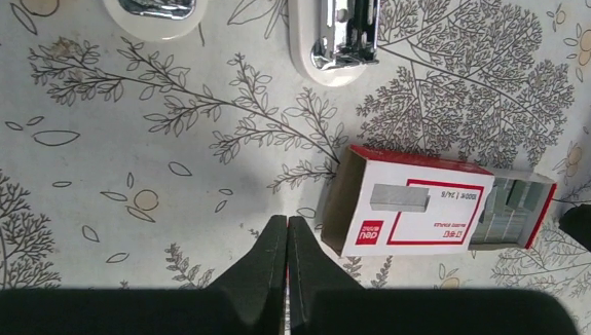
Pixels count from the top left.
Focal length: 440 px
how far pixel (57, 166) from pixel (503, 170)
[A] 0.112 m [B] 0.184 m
B
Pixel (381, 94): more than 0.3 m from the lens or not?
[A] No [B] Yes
A
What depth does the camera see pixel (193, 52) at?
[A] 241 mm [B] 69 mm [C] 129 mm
C
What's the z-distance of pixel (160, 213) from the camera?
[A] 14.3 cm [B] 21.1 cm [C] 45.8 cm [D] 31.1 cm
A
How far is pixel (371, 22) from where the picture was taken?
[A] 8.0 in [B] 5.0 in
B
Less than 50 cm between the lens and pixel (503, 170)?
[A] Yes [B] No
A
